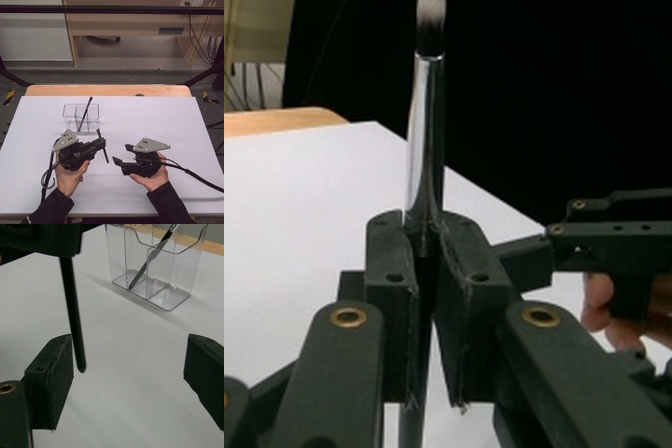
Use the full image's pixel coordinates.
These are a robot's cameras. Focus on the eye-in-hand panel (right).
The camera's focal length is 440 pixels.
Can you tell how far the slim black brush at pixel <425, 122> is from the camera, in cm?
The slim black brush at pixel <425, 122> sits about 8.8 cm away.
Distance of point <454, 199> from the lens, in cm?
About 51.2 cm from the camera.
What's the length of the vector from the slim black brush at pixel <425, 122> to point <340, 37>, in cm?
147.7 cm
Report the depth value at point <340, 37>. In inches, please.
55.0 in.
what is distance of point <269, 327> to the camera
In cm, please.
Its depth is about 26.1 cm.
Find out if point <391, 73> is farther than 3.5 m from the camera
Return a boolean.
false
